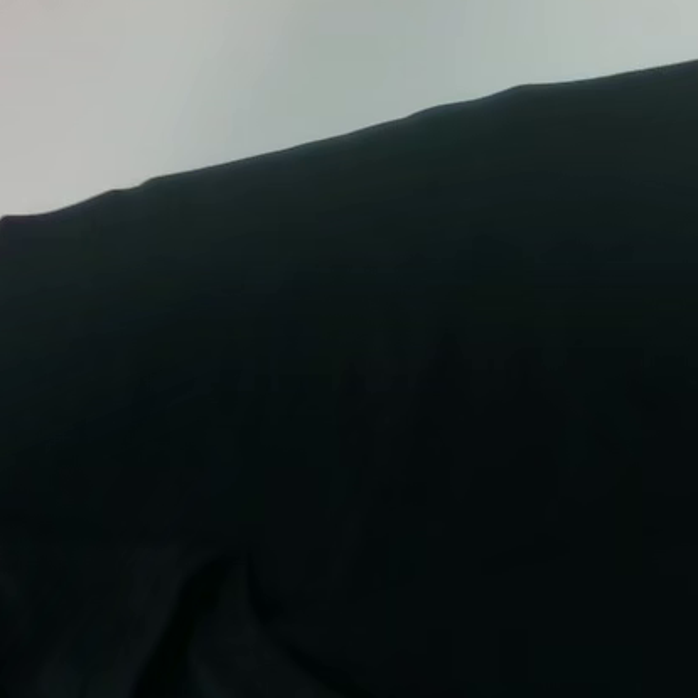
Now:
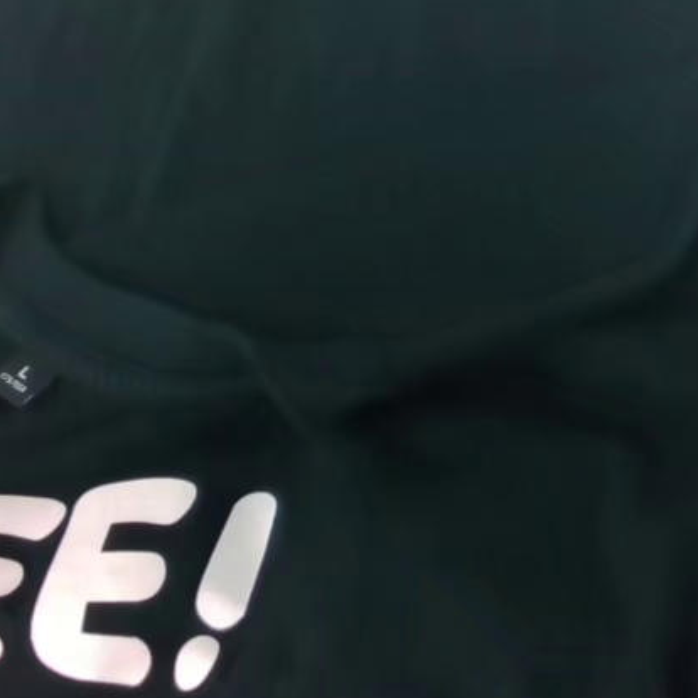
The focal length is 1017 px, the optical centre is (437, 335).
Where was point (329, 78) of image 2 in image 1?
[506, 466]
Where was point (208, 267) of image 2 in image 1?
[399, 652]
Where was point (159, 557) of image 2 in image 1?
out of view
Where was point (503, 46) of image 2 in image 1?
[667, 450]
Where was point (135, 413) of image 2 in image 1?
out of view
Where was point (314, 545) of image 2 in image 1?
out of view
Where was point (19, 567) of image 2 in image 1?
out of view
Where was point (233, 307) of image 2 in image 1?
out of view
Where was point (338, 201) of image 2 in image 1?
[519, 594]
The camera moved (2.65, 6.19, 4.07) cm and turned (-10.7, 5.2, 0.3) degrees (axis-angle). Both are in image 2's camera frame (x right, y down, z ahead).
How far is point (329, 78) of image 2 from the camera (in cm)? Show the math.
Match in image 1: (506, 466)
Lens distortion: small
Corrected for the turn = (506, 466) rotated by (10.7, -5.2, -0.3) degrees = (413, 275)
Shift in y = 275 − 78 = 197 px
Pixels from centre = 275 − 335 = -60 px
Depth = (focal length × move down − pixels from centre × move ahead) / shift = (1017 × 6.19 − (-60) × 4.07) / 197 = (6295.23 − (-244.2)) / 197 = 6539.43 / 197 = 33.2 cm
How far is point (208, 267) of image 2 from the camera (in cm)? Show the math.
Match in image 1: (399, 652)
Lens distortion: small
Corrected for the turn = (399, 652) rotated by (10.7, -5.2, -0.3) degrees = (310, 455)
Shift in y = 455 − 267 = 188 px
Pixels from centre = 455 − 335 = 120 px
Depth = (focal length × move down − pixels from centre × move ahead) / shift = (1017 × 6.19 − 120 × 4.07) / 188 = (6295.23 − 488.4) / 188 = 5806.83 / 188 = 30.9 cm
